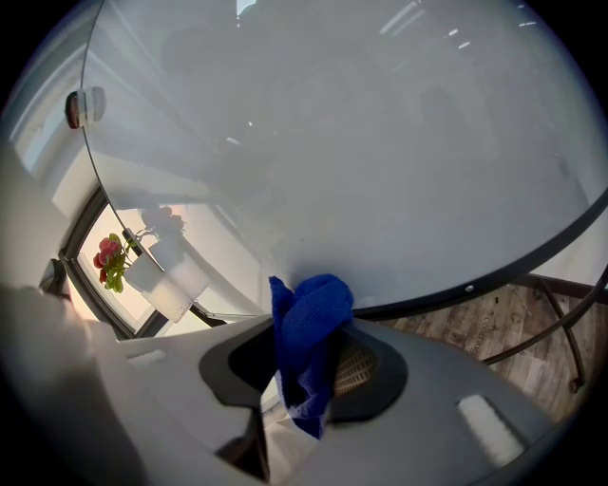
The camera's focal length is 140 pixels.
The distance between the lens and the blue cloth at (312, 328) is 3.0in.
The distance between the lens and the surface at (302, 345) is 3.0in.
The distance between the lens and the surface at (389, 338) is 2.3in.
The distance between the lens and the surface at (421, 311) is 3.1in.
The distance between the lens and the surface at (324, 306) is 3.2in.
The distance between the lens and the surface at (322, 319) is 3.1in.
